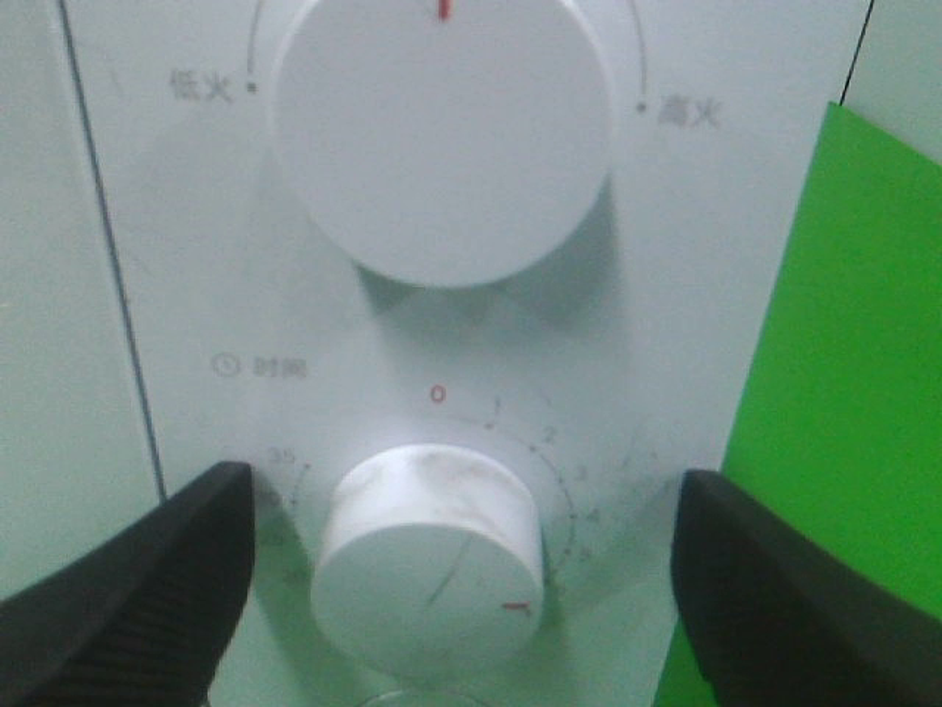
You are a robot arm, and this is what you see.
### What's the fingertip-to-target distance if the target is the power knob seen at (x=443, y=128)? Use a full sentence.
The Euclidean distance from the gripper fingertips to the power knob seen at (x=443, y=128) is 6.8 centimeters.

